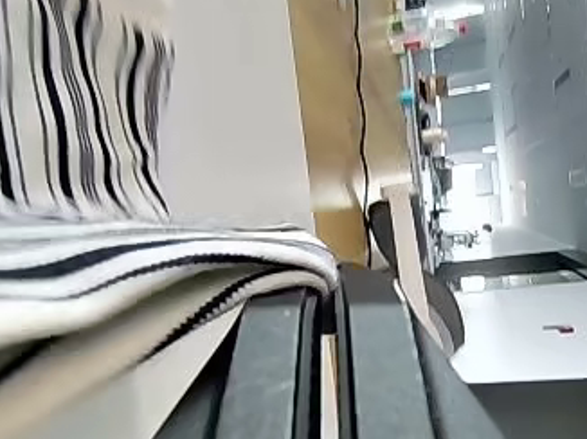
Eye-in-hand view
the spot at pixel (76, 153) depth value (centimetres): 16.3
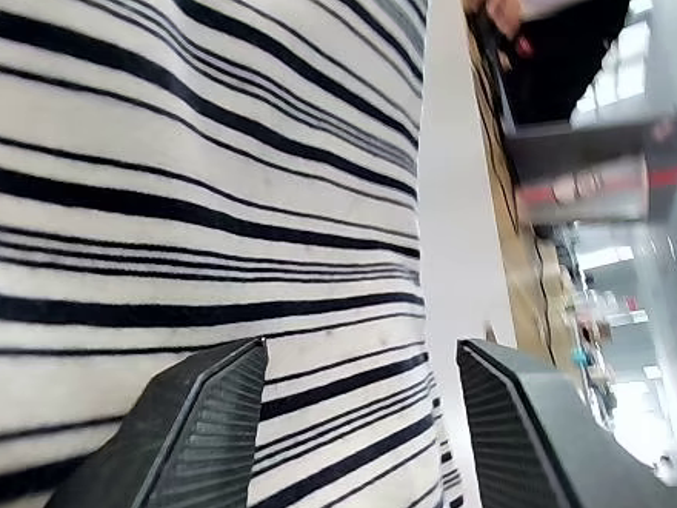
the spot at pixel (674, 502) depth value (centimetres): 5.0
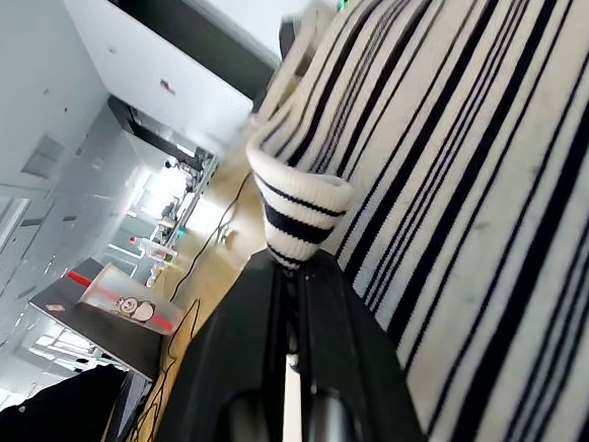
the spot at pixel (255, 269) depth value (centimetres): 7.3
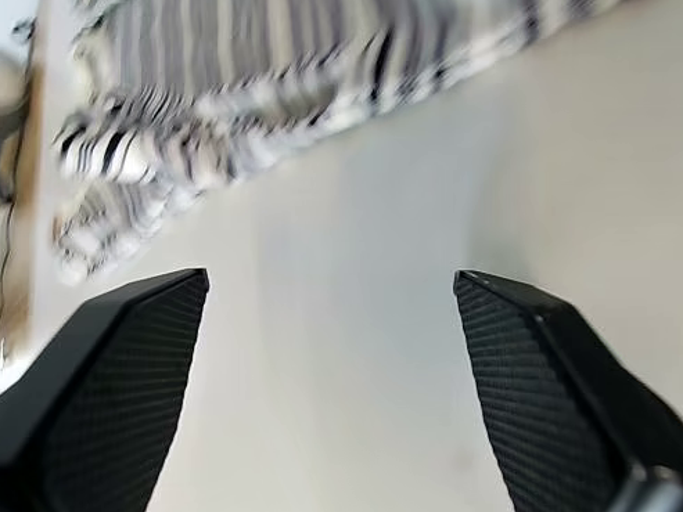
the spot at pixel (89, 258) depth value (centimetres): 29.7
